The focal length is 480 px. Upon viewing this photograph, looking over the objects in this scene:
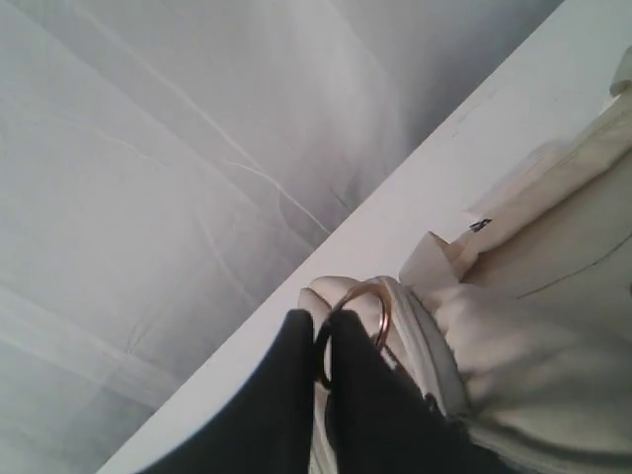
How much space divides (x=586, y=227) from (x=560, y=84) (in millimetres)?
306

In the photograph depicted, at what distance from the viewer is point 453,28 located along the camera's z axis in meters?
0.69

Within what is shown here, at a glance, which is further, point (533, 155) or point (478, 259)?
point (533, 155)

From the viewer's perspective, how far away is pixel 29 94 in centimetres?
51.4

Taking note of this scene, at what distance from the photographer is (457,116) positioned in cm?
67.8

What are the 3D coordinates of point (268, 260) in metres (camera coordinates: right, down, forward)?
(-0.069, 0.067, 0.716)

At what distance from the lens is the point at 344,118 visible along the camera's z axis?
0.68m

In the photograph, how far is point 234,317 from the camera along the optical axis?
72.8cm

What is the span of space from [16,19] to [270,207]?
1.173ft

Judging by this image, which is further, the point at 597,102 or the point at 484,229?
the point at 597,102

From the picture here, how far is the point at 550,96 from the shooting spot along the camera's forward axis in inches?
22.62

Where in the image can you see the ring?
[384,300]

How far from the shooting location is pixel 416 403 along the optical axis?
0.255 ft

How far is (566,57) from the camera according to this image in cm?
60.7

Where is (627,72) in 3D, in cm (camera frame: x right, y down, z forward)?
(25.4, -11.6, 39.8)

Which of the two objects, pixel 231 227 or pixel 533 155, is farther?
pixel 231 227

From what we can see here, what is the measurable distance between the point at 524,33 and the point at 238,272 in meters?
0.55

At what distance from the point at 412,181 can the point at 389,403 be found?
1.900ft
